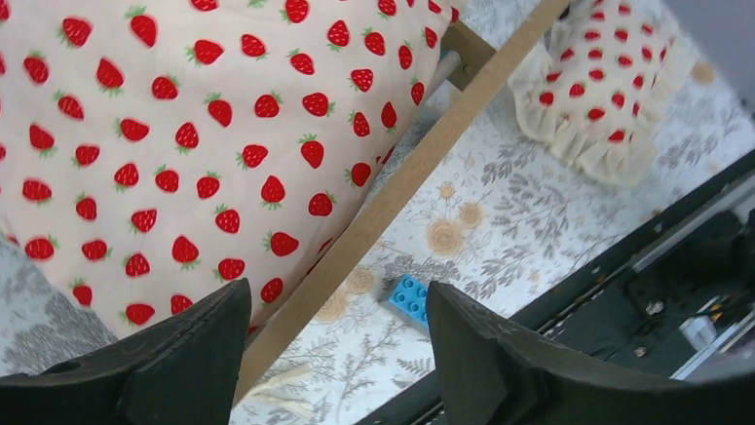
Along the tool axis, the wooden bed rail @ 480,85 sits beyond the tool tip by 9.7 centimetres.
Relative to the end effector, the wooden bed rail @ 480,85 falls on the right.
